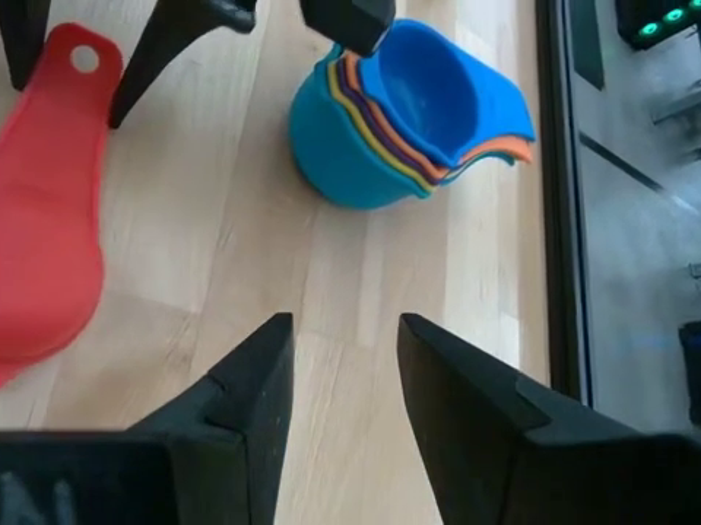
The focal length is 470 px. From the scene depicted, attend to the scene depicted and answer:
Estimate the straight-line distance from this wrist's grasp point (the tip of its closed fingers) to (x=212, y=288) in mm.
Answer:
107

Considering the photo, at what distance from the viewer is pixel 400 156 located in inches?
7.95

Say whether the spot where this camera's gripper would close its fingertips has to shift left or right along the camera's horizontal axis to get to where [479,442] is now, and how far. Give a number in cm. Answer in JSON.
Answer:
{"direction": "right", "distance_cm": 2.0}

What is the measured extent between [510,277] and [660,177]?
305.2 centimetres

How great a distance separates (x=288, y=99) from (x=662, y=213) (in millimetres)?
3033

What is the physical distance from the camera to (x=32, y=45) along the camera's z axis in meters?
0.166

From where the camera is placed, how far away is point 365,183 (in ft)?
0.727

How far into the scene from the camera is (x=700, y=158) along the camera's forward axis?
3253 mm

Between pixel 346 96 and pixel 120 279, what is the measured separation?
0.383 ft

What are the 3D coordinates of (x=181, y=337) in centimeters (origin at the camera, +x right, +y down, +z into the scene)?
(-6.9, 3.1, 18.6)

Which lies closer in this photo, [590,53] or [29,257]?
[29,257]

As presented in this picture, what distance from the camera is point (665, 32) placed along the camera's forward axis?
2.971 metres

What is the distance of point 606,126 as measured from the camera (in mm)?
2602

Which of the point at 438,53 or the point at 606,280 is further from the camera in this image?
the point at 606,280

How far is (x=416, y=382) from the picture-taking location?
0.326 ft

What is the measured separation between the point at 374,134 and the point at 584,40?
3034 millimetres

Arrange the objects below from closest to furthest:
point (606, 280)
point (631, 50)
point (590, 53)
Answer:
point (606, 280)
point (590, 53)
point (631, 50)

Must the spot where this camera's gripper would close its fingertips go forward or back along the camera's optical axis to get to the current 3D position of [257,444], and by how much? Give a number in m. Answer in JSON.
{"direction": "back", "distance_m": 0.045}

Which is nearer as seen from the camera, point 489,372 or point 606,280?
point 489,372

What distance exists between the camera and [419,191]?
216 mm

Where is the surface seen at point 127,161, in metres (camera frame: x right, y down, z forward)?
(-0.094, -0.043, 0.189)

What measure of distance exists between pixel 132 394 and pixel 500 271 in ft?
0.782

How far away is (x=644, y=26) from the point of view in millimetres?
2943

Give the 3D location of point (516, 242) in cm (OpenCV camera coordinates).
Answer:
(11.4, -1.4, 33.9)

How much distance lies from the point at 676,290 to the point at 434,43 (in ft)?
9.479

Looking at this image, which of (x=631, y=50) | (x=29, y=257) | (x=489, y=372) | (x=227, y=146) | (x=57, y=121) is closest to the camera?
(x=489, y=372)

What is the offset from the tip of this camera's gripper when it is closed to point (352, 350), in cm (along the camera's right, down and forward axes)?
(0.1, 2.5, 12.5)
